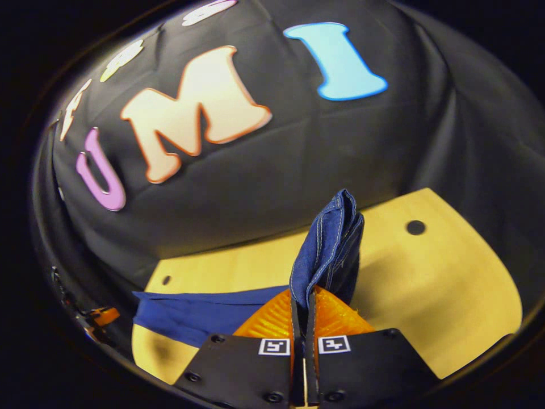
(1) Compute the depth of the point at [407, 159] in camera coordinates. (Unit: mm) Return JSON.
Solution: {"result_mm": 357}
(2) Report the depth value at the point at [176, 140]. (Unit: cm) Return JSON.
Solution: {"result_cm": 32.7}
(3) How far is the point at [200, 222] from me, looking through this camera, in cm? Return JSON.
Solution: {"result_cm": 45.2}
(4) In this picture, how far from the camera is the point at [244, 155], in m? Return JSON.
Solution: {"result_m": 0.355}
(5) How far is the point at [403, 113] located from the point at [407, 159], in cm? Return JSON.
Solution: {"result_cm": 13.9}
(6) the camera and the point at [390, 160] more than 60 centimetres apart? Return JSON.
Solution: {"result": false}
